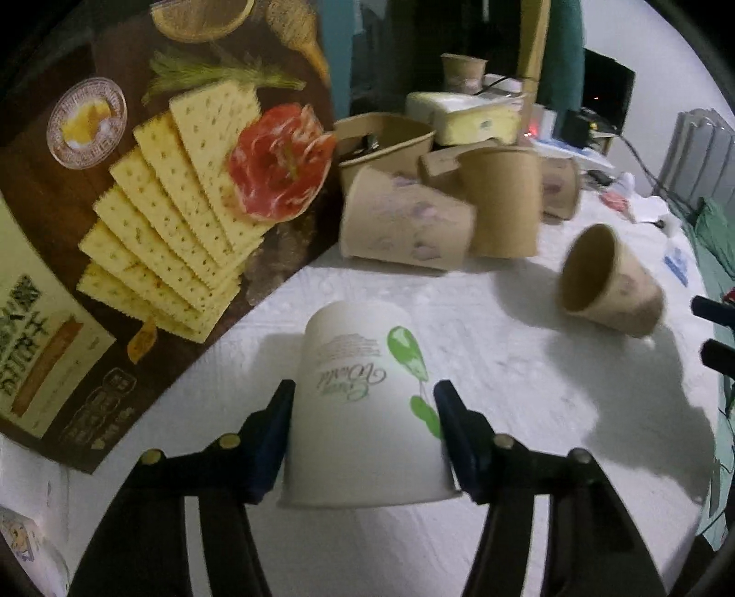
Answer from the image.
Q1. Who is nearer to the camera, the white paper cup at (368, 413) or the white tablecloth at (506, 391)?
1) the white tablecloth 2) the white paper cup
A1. 2)

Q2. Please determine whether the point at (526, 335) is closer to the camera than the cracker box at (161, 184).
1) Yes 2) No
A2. 2)

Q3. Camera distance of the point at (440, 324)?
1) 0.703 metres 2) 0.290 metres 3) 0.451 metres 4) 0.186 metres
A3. 4)

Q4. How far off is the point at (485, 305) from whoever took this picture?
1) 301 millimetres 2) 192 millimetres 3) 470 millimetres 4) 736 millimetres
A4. 2)

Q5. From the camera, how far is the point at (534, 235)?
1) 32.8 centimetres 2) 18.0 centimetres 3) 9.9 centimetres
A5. 2)

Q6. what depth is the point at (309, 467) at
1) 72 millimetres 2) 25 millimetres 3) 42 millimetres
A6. 1)

